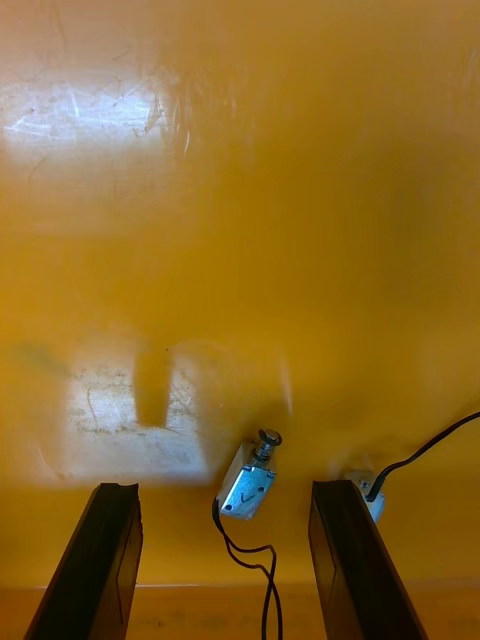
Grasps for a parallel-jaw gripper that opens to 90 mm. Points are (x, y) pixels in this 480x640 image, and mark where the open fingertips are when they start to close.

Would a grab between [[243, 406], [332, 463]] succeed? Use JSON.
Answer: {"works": false, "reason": "slips"}

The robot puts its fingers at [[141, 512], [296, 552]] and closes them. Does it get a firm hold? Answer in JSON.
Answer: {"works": false, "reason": "slips"}

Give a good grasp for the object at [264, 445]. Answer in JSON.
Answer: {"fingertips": [[193, 461], [292, 496]]}

